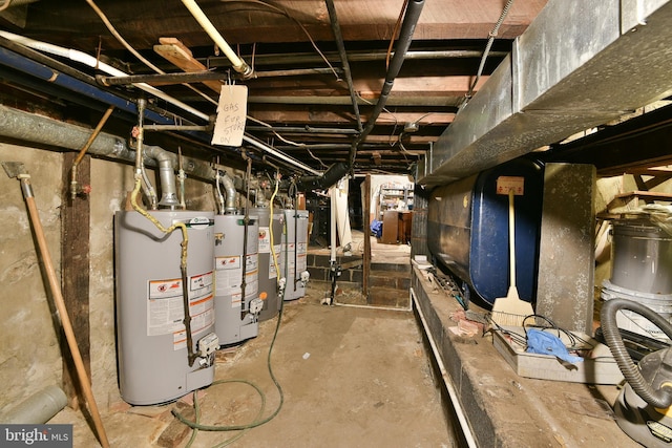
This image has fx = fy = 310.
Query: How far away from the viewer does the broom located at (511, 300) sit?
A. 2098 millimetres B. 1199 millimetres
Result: A.
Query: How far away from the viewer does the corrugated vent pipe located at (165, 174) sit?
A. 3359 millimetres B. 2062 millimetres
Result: B.
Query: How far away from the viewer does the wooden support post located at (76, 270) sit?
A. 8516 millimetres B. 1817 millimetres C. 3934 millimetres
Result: B.
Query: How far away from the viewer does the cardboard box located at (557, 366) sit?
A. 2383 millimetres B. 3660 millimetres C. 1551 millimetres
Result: C.
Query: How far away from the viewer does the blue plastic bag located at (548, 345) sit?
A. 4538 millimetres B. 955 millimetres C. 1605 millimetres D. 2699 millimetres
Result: C.
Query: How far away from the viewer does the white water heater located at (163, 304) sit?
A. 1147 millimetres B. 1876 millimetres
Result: B.
